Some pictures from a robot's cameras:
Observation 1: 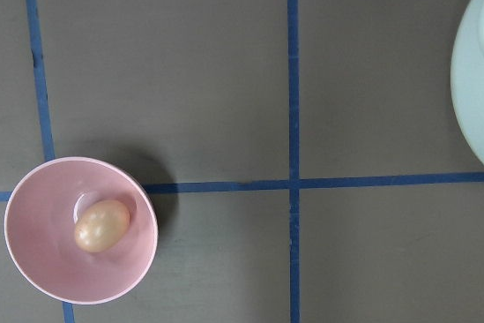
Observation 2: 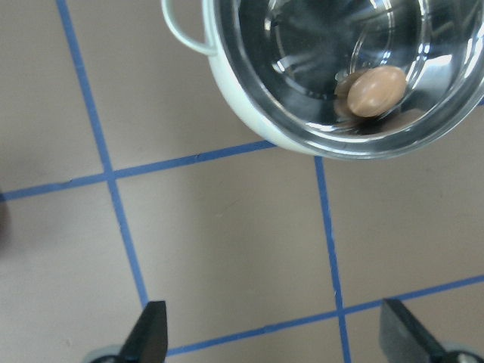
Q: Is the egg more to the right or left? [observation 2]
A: right
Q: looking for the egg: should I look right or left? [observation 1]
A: left
